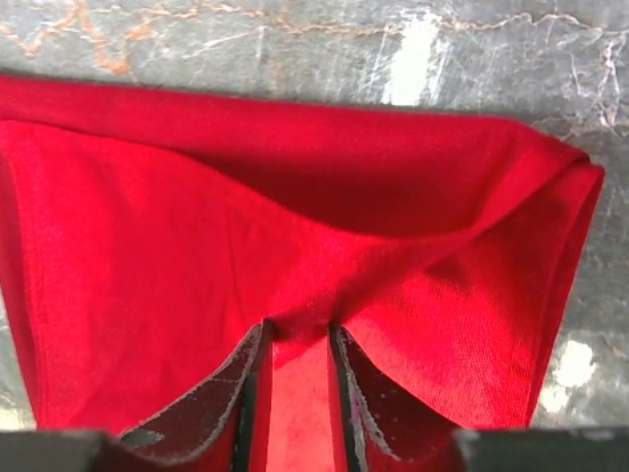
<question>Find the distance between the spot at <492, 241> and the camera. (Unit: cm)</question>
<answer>Around 13.7 cm.</answer>
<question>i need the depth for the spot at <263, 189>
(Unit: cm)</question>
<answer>Around 16.5 cm.</answer>
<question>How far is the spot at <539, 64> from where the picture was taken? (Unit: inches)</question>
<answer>Around 4.8 in.</answer>
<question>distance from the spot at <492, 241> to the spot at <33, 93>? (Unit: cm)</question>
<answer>Around 17.5 cm.</answer>
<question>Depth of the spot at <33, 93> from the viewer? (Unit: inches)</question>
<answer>Around 7.8 in.</answer>
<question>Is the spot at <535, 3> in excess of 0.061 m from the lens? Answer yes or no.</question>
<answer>Yes.</answer>
